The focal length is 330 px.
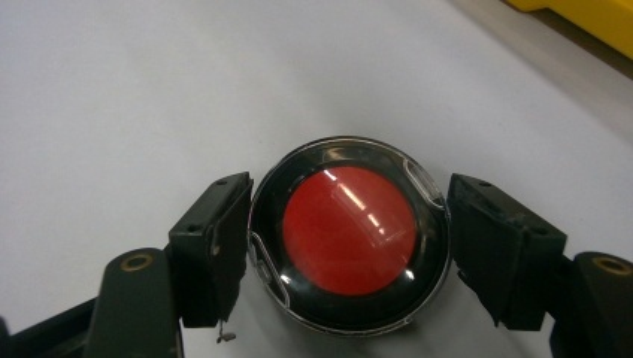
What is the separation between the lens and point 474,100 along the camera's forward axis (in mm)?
138

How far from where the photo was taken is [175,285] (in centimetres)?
6.2

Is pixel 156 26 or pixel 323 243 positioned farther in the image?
pixel 156 26

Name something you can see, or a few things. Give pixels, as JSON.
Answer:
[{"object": "clear domed lid", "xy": [348, 230]}]

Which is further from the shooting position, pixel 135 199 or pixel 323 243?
pixel 135 199

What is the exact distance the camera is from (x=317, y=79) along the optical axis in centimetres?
14.4

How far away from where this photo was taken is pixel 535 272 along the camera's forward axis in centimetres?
6.5

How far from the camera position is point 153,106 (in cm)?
13.9

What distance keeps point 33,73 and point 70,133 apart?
0.139ft

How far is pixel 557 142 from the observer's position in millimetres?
129

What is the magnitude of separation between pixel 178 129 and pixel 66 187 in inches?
1.85

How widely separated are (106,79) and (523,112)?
0.183 metres

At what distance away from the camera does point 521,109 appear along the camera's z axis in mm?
136

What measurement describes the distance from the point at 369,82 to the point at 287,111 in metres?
0.039

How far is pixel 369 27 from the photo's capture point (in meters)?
0.157

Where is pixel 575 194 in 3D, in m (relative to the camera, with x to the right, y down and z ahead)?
(0.096, 0.006, 0.119)

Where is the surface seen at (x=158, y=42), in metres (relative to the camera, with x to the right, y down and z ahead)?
(-0.075, -0.065, 0.155)

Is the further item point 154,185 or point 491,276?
point 154,185
